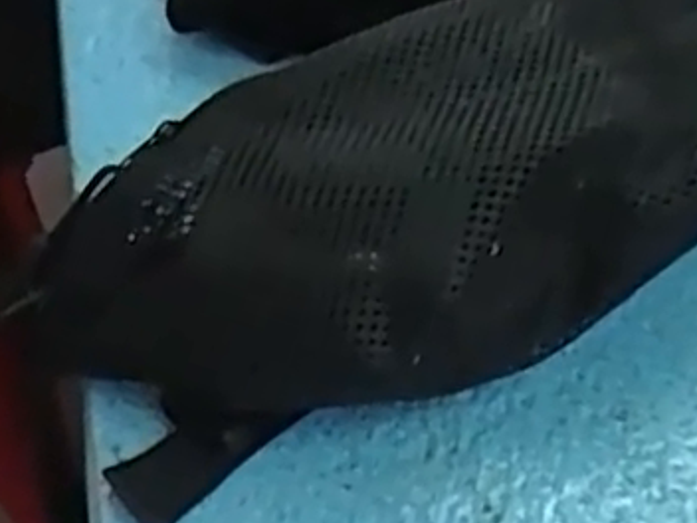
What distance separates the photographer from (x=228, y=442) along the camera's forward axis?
1.220 ft

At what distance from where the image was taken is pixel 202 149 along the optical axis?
37.5 cm

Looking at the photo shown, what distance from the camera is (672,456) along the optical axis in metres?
0.377

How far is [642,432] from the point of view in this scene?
0.383 metres

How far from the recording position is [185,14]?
534 millimetres

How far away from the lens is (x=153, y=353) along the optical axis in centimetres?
37.2

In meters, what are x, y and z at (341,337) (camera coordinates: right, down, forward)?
(-0.002, 0.021, 0.343)

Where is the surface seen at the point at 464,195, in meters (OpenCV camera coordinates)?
(0.033, -0.019, 0.349)

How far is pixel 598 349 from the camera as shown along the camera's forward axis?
40.6 cm

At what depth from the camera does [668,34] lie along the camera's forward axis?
1.425ft

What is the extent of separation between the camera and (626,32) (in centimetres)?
42.4

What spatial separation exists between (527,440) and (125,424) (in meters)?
0.124

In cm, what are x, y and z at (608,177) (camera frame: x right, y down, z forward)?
(7.5, -2.4, 35.8)

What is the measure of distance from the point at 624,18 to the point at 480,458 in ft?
0.542

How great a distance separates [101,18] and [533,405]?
11.49 inches
